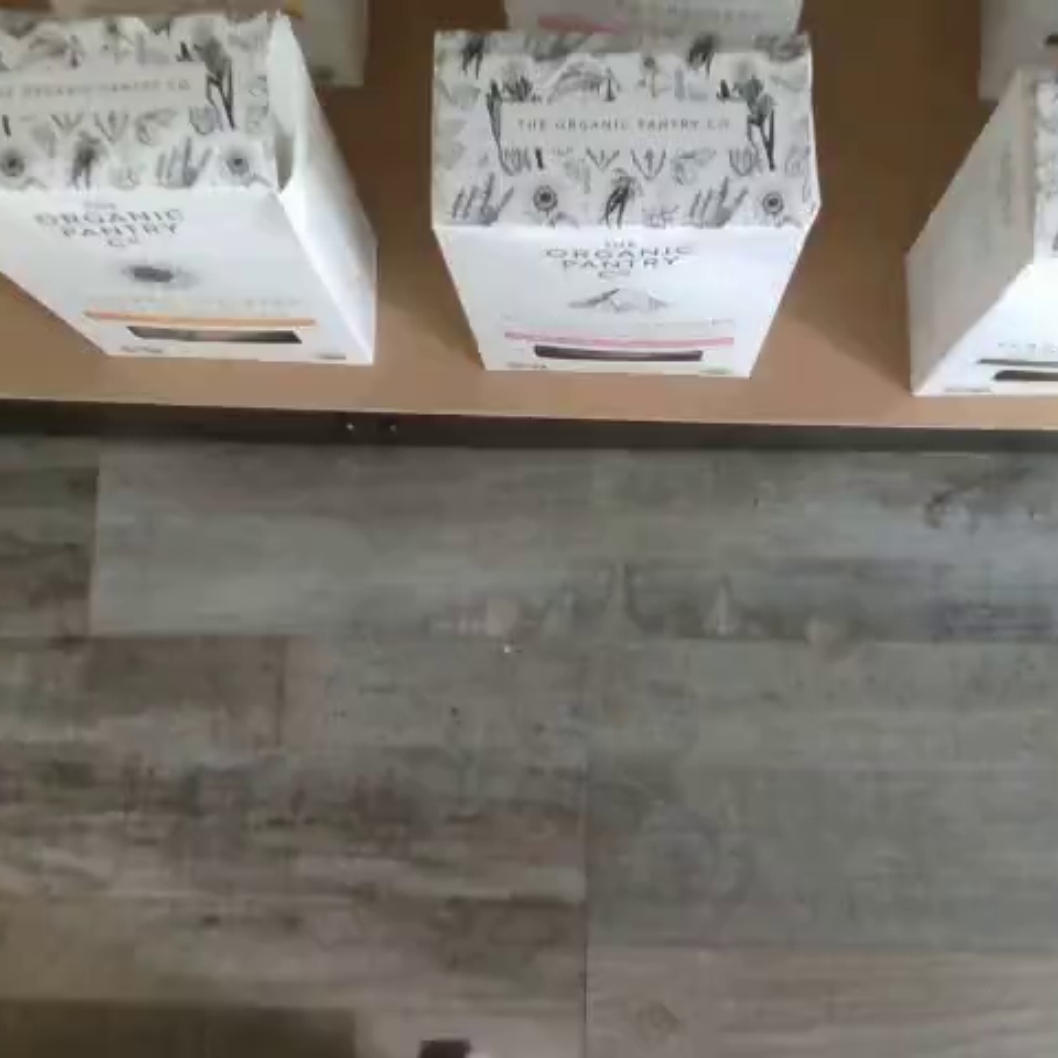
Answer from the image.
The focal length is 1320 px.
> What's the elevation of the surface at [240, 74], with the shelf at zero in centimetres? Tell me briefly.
Measured up from the shelf, the surface at [240, 74] is at 18.8 cm.
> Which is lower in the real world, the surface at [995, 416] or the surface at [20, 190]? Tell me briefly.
The one that's lower is the surface at [995, 416].
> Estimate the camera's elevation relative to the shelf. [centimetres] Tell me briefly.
The lens's height over the shelf is 58.2 cm.
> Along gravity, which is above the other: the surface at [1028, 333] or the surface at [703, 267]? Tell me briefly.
The one that's higher is the surface at [703, 267].
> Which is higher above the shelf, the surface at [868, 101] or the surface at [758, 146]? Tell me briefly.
The one that's higher is the surface at [758, 146].
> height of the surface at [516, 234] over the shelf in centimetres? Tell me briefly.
Relative to the shelf, the height of the surface at [516, 234] is 17.5 cm.
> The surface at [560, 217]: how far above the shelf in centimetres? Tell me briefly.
Relative to the shelf, the height of the surface at [560, 217] is 18.0 cm.
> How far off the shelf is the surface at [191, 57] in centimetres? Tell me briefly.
The surface at [191, 57] is 18.8 cm above the shelf.
